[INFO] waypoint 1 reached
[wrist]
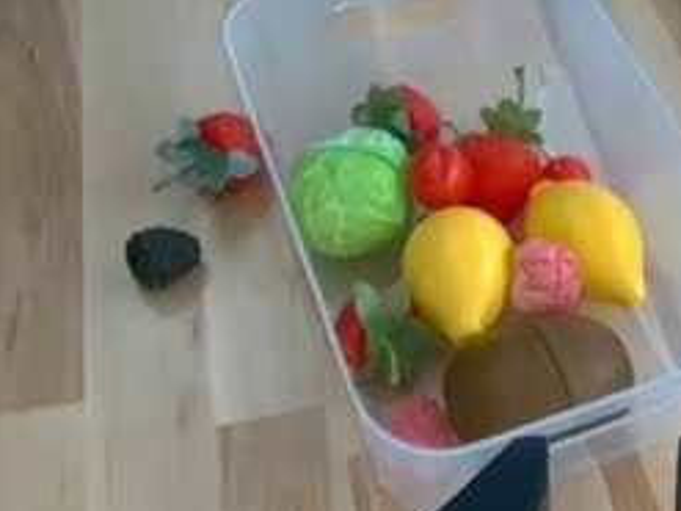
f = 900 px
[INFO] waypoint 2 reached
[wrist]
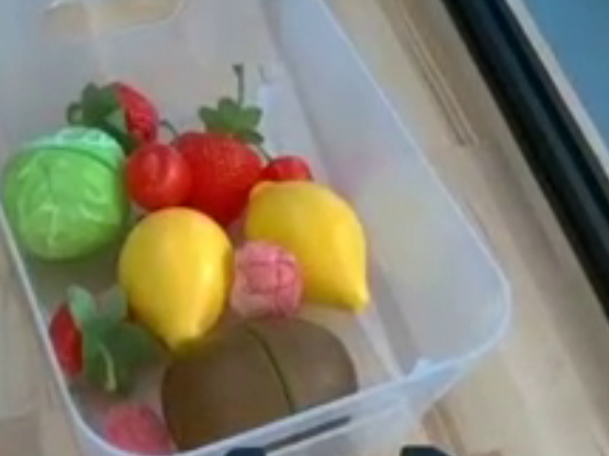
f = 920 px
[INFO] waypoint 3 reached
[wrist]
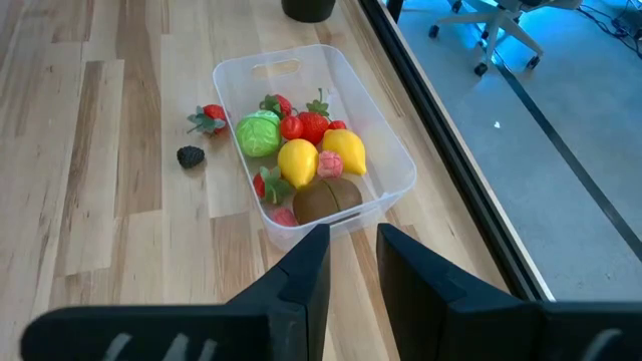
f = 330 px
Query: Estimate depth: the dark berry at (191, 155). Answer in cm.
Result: 33.6 centimetres
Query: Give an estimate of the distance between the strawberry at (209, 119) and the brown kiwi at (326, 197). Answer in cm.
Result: 15.9 centimetres
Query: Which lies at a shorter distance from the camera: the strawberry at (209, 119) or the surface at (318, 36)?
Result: The strawberry at (209, 119)
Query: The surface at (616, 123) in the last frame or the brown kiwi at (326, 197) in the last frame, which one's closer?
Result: The brown kiwi at (326, 197) in the last frame
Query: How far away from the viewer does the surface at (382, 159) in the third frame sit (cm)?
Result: 34.9 centimetres
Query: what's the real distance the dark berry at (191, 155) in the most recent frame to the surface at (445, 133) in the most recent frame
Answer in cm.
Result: 29.6 centimetres
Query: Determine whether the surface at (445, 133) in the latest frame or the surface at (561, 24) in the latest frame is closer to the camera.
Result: The surface at (445, 133) in the latest frame
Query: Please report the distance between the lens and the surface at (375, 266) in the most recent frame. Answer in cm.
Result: 31.6 centimetres
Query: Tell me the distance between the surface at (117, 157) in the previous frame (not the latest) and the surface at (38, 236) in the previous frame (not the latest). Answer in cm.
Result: 4.3 centimetres
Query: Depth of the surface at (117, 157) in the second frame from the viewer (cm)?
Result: 34.8 centimetres
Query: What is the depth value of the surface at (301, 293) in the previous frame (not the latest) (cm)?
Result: 33.5 centimetres
